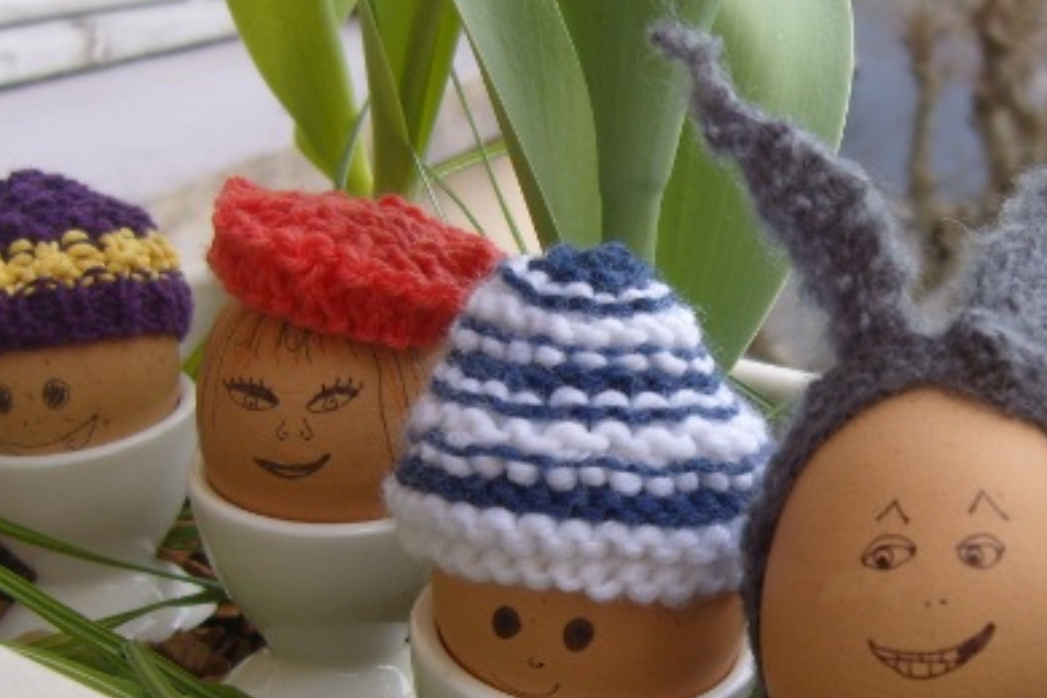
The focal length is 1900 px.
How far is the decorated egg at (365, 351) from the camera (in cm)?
32.7
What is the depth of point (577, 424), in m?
0.233
